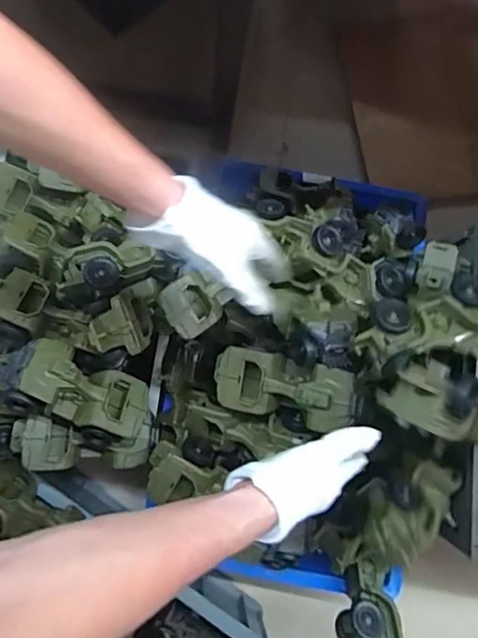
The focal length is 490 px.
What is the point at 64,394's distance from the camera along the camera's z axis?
671 mm

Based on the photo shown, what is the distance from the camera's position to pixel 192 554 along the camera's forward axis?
0.37 meters

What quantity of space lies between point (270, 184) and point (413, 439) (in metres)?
0.45

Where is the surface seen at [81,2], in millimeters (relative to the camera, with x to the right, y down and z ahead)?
(-261, -521, 708)

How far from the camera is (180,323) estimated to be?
26.61 inches

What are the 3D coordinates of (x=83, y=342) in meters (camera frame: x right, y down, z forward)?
(-0.208, 0.022, 0.674)

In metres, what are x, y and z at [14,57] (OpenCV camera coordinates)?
(-0.139, -0.161, 0.271)

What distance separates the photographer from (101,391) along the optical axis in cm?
68.1

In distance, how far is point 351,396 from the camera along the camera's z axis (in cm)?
64.6

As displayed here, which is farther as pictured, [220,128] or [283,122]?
[283,122]

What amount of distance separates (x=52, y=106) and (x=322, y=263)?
0.41 meters

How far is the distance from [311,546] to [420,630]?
0.40 metres

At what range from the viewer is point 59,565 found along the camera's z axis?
0.31 meters

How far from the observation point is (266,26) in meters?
1.00

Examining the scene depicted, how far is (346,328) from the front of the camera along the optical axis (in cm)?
63.3

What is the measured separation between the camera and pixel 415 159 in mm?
1024

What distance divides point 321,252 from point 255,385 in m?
0.20

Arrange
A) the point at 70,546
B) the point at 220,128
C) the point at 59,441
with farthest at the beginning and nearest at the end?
1. the point at 220,128
2. the point at 59,441
3. the point at 70,546

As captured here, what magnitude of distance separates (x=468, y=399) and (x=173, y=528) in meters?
0.33

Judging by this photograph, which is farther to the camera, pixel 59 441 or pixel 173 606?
pixel 173 606

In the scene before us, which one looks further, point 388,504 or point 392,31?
point 392,31

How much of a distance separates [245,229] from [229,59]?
1.455ft

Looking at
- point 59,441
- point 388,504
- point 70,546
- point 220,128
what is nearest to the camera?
point 70,546
